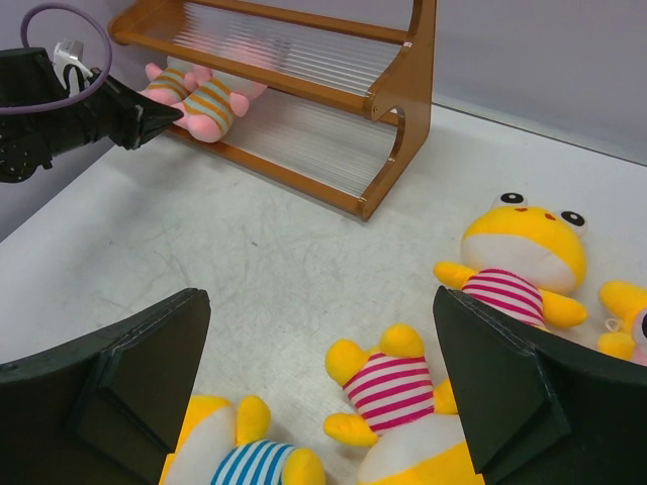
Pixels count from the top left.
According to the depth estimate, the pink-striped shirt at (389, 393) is 13.7 inches from the camera.
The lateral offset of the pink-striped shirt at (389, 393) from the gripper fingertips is 2.5 inches right.
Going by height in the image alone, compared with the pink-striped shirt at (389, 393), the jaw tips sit higher.
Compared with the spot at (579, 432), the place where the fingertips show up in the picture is higher.
